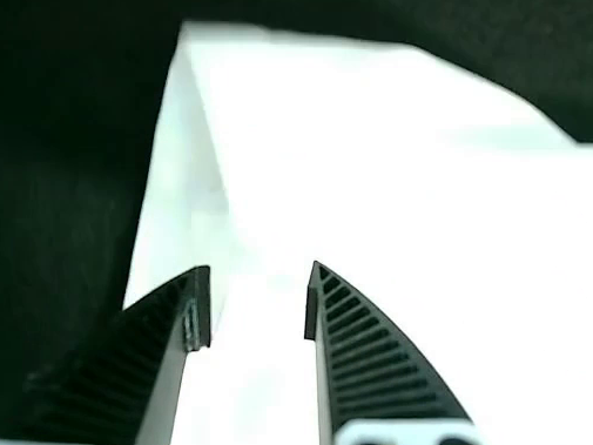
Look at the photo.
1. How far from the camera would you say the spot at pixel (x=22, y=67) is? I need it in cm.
15.4 cm
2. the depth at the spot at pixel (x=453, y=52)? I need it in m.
0.168 m
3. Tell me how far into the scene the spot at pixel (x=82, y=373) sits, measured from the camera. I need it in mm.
89 mm
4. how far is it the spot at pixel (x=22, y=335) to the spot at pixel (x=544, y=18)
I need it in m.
0.196 m
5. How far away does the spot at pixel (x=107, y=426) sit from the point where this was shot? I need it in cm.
7.8 cm
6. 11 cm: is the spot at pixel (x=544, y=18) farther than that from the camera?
yep
